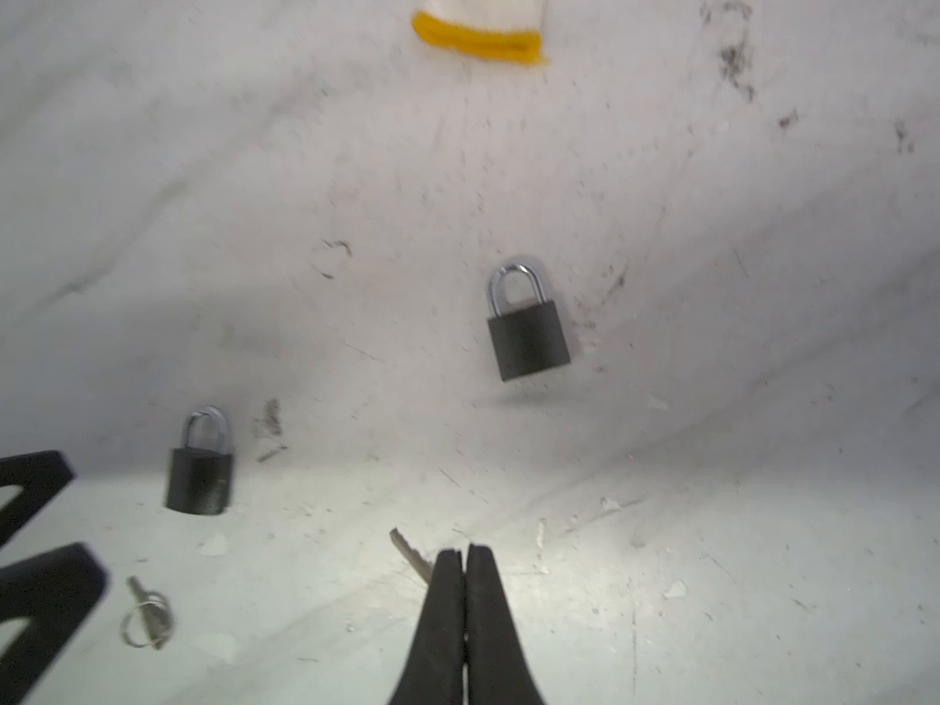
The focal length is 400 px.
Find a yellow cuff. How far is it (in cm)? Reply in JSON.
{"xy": [489, 45], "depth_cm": 19.8}
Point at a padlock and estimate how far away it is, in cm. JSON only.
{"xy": [529, 342], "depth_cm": 17.7}
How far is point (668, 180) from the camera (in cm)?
18.4
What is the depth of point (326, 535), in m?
0.20
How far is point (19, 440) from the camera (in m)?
0.24
